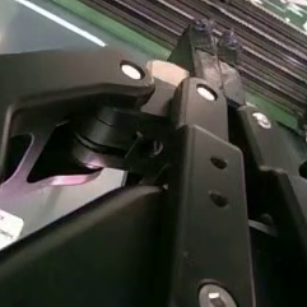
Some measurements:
**Please tell me the depth of point (162, 145) as seen from the camera.**
Approx. 11.2 cm.

**Please tell me the depth of point (275, 254) as seen from the camera.**
Approx. 9.0 cm.

**Please tell me the depth of point (232, 27) as seen from the camera.**
Approx. 20.8 cm.

